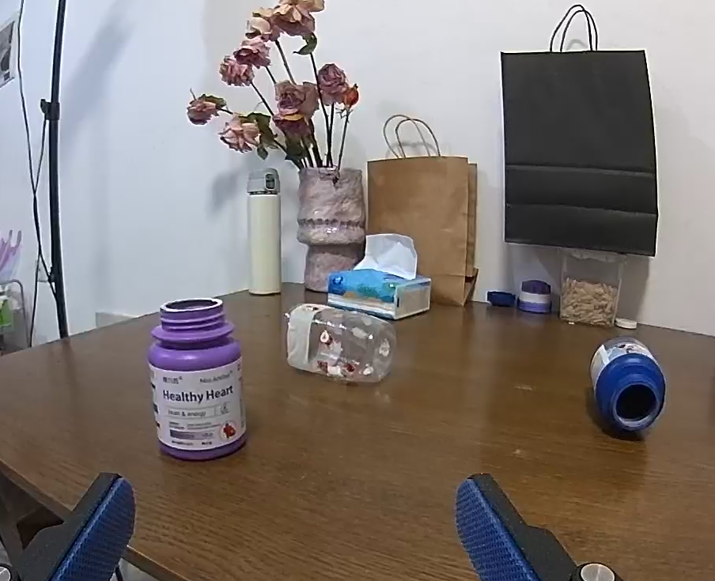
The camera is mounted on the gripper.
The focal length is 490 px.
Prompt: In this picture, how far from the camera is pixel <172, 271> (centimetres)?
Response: About 126.7 centimetres from the camera.

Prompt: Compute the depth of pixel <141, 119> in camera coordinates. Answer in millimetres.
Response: Pixel <141, 119> sits about 1241 millimetres away.

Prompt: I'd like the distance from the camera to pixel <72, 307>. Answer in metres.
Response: It's roughly 1.513 metres from the lens.

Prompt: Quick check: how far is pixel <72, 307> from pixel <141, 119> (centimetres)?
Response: I get 73.2 centimetres.

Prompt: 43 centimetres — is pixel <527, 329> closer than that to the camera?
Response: no

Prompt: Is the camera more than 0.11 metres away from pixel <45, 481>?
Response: yes

